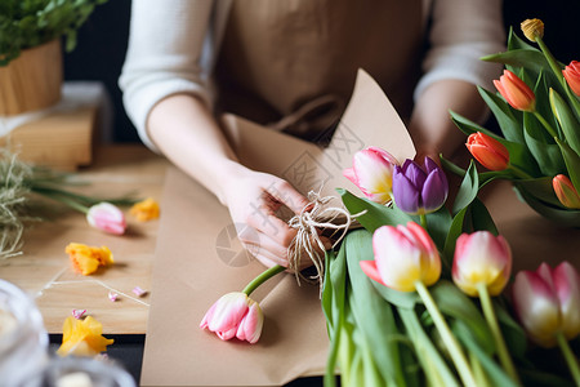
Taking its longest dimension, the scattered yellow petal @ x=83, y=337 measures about 4 centimetres.
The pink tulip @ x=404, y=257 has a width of 6 centimetres.
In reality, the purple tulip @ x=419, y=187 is 5 centimetres wide.
